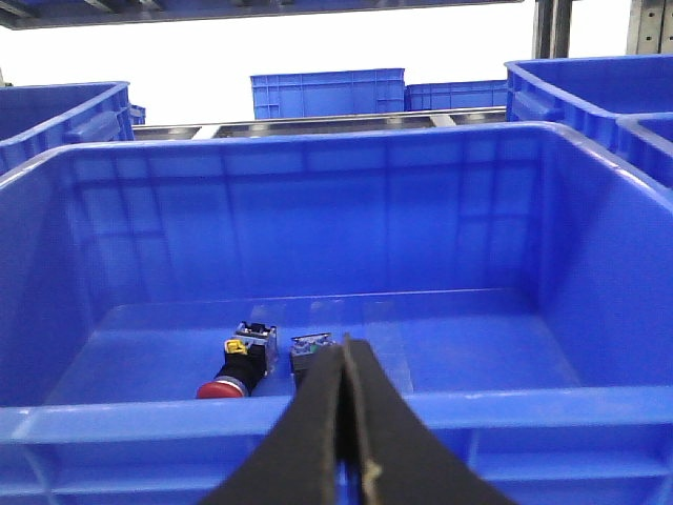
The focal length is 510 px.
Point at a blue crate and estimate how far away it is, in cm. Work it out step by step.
Location: (351, 92)
Edges: (253, 97), (402, 89)
Size in pixels = √((402 − 253)² + (97 − 89)²) = 149 px
Physical size ≈ 40.0 cm
Distance = focal length × physical size / size in pixels = 510 × 40.0 / 149 = 136.9 cm
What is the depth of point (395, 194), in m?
0.447
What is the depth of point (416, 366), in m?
0.404
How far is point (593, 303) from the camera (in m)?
0.358
